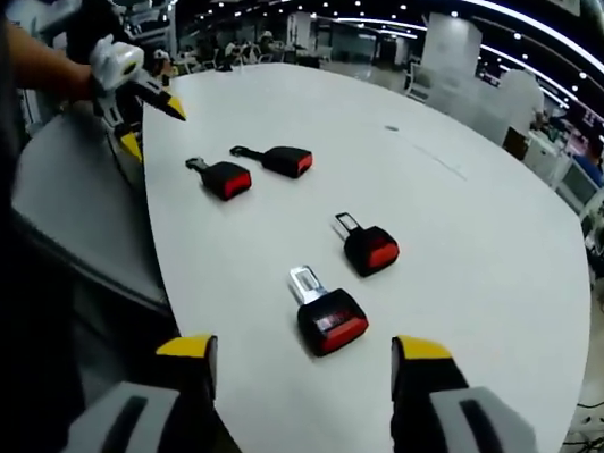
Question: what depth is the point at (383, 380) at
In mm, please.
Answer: 168 mm

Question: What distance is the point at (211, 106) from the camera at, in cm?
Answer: 67.6 cm

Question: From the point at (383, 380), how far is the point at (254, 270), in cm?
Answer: 16.6 cm

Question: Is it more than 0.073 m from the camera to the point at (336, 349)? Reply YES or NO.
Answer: YES

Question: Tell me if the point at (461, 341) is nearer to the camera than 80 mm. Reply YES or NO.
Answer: NO

